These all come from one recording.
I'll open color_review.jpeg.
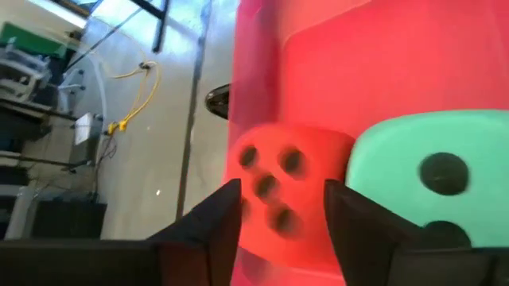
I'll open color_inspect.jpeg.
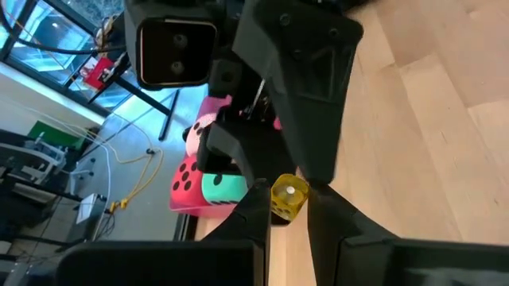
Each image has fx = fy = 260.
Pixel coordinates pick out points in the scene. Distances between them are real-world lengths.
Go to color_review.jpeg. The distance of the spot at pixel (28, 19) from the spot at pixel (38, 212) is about 223.3 centimeters.
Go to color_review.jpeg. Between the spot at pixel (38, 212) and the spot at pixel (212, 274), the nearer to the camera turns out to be the spot at pixel (212, 274).
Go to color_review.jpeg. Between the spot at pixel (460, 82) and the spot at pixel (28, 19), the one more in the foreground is the spot at pixel (460, 82).
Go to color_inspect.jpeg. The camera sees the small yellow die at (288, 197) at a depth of 11.3 centimeters.
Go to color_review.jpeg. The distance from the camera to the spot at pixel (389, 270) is 6.1 centimeters.
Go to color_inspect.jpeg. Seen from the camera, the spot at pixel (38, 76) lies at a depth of 361.6 centimeters.
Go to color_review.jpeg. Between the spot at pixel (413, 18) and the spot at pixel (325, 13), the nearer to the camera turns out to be the spot at pixel (413, 18).
